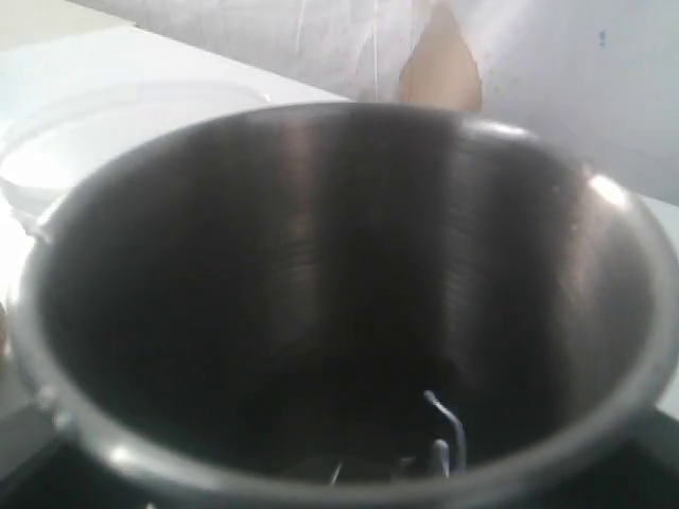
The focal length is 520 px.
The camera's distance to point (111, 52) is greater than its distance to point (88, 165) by 35 cm.
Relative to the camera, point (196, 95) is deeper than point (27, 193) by 21 cm.
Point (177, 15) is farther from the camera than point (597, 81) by 37 cm.
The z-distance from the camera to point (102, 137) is 55 cm.
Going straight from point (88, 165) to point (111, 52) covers 44 cm.
